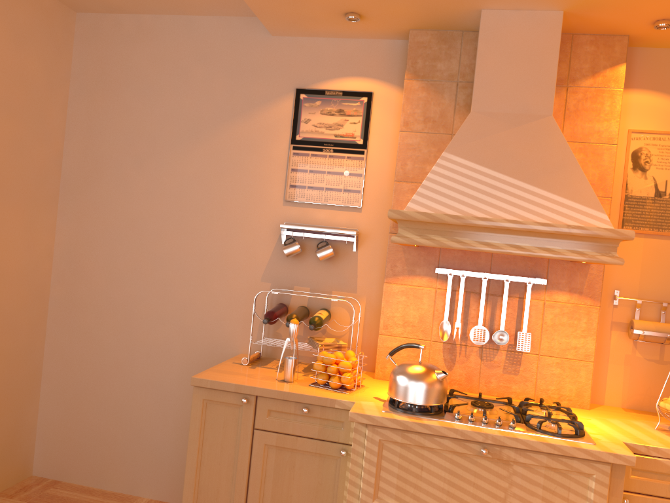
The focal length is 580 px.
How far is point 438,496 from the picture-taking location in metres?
2.21

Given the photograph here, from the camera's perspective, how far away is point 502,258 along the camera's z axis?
9.00 ft

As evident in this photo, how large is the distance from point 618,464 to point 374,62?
2143mm

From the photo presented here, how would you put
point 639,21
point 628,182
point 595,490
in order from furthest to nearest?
1. point 628,182
2. point 639,21
3. point 595,490

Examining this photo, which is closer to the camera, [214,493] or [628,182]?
[214,493]

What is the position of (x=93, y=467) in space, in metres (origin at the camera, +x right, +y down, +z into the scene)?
(-1.38, 1.23, 3.31)

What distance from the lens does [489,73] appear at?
2.52 meters

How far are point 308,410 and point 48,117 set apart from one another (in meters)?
2.18

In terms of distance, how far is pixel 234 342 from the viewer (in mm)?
3155

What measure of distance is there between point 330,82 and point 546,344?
5.59ft

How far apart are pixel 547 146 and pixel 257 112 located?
5.02 ft

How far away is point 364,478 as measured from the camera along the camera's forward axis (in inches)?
88.8

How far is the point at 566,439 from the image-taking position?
2.16 meters

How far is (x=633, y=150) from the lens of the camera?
2.77 m

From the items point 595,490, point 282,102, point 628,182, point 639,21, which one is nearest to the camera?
point 595,490

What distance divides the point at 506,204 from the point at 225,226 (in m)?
1.55

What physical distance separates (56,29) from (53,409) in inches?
84.7

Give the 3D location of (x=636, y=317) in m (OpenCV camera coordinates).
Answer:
(1.43, 0.31, 2.74)

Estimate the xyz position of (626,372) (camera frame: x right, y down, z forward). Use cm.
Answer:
(139, 58, 277)

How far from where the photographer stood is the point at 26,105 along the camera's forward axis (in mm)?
3047

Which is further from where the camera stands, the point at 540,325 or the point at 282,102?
the point at 282,102

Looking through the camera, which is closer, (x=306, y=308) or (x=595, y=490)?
(x=595, y=490)

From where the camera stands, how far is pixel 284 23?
116 inches
